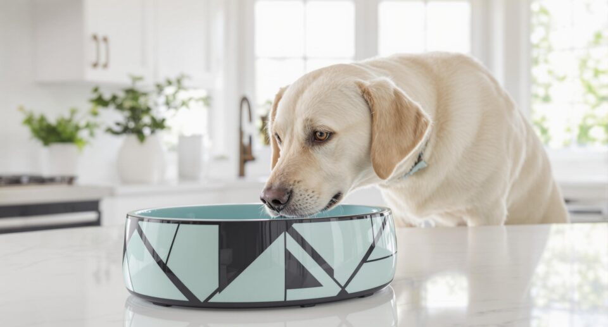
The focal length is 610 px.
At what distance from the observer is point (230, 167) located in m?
4.38

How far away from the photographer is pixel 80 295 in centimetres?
48

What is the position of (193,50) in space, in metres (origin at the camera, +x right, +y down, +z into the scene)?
(-0.70, -0.71, 3.82)

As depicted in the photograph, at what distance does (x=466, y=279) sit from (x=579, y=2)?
438 centimetres

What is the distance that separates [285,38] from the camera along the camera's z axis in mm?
4449

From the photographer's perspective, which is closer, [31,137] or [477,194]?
[477,194]

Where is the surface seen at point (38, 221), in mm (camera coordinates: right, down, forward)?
(-1113, 242, 2547)

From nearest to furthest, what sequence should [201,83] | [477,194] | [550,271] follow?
1. [550,271]
2. [477,194]
3. [201,83]

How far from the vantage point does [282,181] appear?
3.31 feet

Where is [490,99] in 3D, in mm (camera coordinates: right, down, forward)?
(417, -143, 1354)

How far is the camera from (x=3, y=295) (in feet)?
1.59

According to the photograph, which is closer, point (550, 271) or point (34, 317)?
point (34, 317)

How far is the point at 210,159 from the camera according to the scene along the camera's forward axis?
4.24 metres

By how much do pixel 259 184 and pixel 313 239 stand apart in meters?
3.11

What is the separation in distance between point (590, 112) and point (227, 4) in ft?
8.79

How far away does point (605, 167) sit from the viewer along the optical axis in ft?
13.7

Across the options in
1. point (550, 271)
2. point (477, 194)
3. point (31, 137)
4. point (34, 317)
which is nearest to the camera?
point (34, 317)

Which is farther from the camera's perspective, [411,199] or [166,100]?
[166,100]

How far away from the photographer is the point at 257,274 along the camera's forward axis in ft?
1.36

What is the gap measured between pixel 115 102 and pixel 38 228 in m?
0.86

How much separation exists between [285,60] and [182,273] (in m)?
4.12

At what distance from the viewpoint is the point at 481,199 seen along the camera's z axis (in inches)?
52.6

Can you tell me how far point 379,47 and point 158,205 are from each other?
2231mm
